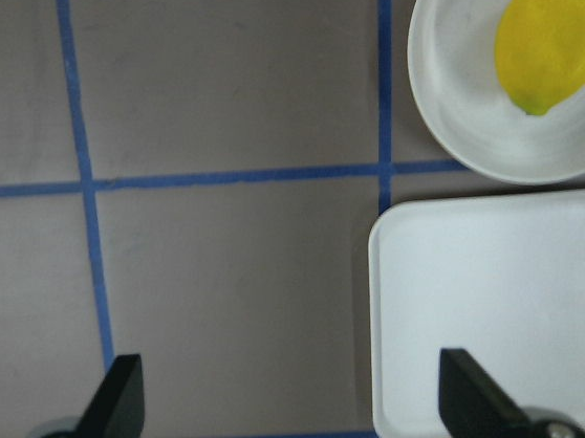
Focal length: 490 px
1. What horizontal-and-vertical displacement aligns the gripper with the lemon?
169 mm right and 127 mm up
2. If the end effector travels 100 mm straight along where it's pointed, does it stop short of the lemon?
yes
